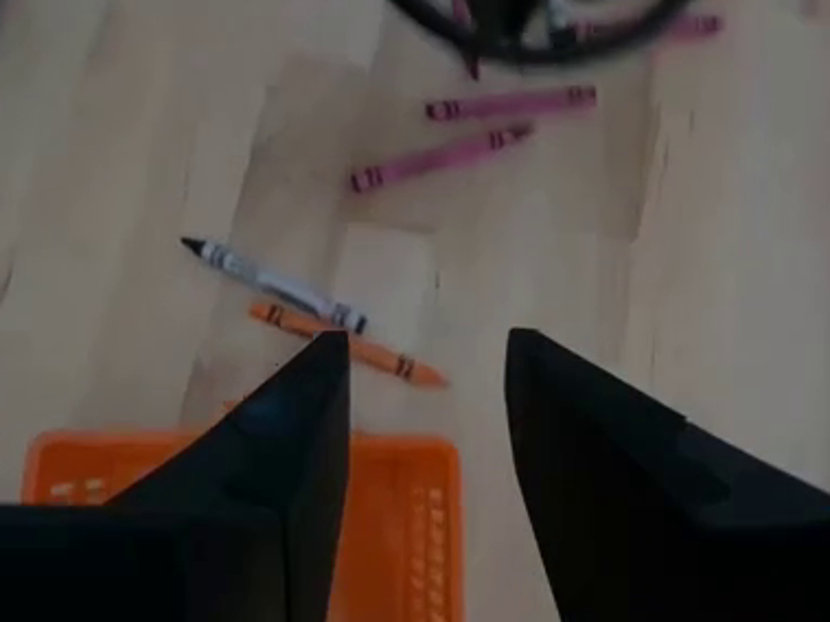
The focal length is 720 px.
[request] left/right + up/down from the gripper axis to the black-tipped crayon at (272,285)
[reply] Left 4.7 cm and down 7.6 cm
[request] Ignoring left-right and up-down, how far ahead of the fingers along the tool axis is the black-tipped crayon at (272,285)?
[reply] 19.5 cm
